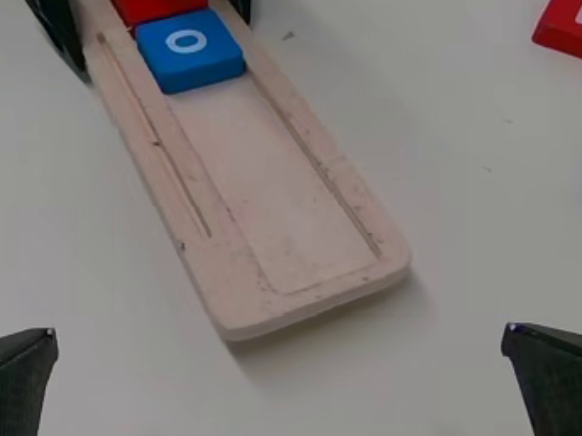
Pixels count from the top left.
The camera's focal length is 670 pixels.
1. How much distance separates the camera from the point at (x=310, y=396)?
19.0 cm
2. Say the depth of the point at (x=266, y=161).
22.7 cm
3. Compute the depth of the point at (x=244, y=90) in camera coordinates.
24.6 cm
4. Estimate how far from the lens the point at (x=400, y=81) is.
26.7 cm
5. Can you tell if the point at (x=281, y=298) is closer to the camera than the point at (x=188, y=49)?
Yes
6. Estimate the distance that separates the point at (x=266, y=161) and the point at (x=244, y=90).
3.4 cm
